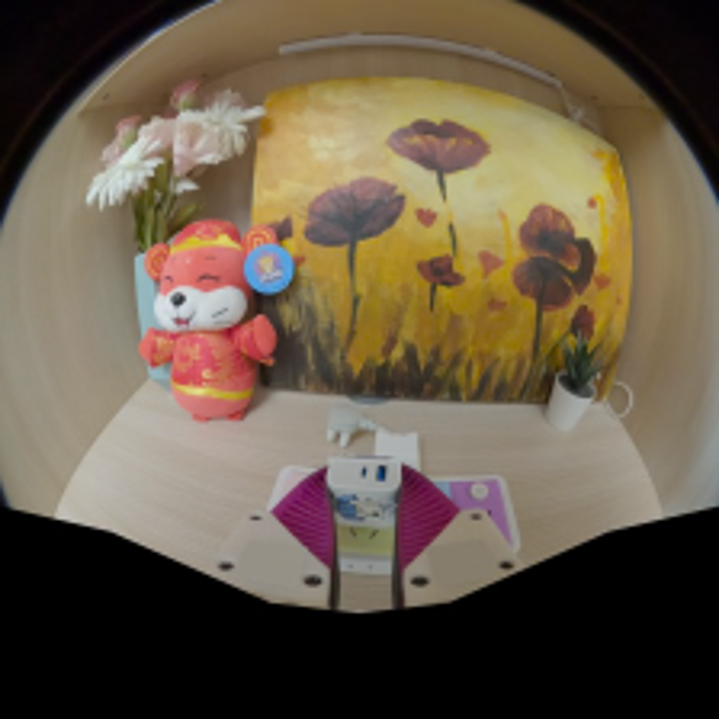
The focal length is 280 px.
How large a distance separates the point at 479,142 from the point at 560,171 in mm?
104

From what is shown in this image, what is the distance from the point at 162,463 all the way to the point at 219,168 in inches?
14.89

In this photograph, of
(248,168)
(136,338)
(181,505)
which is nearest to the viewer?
(181,505)

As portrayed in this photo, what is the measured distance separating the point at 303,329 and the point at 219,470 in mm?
176

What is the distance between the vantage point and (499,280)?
259 millimetres

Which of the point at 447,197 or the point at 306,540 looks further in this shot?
the point at 447,197

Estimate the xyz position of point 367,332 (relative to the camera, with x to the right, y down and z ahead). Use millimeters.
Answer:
(8, -28, 297)

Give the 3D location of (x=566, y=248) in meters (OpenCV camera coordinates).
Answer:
(0.231, -0.123, 0.231)

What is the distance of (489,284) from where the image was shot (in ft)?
0.860

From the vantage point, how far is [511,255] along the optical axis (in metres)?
0.247

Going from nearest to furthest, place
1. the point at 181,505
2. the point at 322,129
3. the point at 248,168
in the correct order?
the point at 181,505 → the point at 322,129 → the point at 248,168

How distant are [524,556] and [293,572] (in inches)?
7.86

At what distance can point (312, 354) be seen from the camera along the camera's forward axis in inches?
12.37

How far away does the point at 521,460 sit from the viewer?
239 mm

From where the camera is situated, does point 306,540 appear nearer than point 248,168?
Yes

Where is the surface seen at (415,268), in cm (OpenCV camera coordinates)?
(5.6, -9.0, 26.8)

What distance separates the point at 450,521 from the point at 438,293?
0.226 m

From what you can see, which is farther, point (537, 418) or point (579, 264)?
point (537, 418)

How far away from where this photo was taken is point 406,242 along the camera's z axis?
260 millimetres

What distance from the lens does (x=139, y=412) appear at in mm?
299

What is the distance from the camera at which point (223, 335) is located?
258 mm

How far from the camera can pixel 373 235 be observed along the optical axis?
0.858 ft

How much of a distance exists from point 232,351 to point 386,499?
21.6cm
